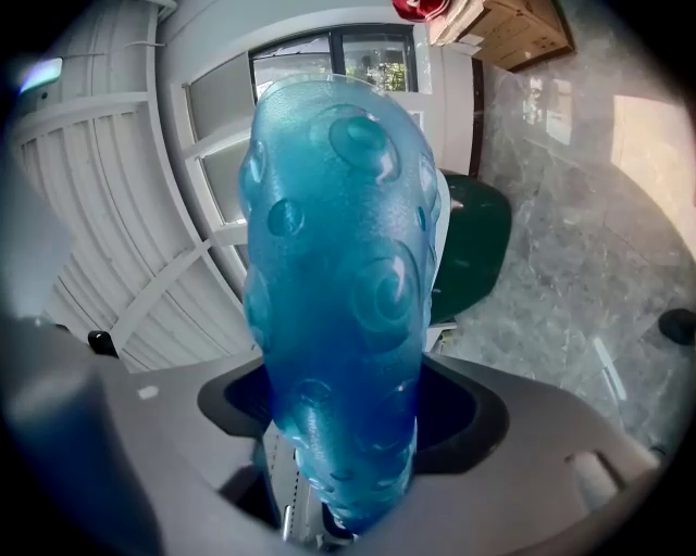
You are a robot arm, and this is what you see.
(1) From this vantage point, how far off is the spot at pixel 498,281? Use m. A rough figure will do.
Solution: 0.9
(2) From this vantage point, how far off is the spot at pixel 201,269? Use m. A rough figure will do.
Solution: 1.5
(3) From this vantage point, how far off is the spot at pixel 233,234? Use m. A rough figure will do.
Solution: 1.5
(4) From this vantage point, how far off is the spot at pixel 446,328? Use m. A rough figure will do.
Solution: 1.5
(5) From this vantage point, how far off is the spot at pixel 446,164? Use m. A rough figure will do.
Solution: 1.0
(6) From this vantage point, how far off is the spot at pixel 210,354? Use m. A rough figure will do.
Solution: 1.6
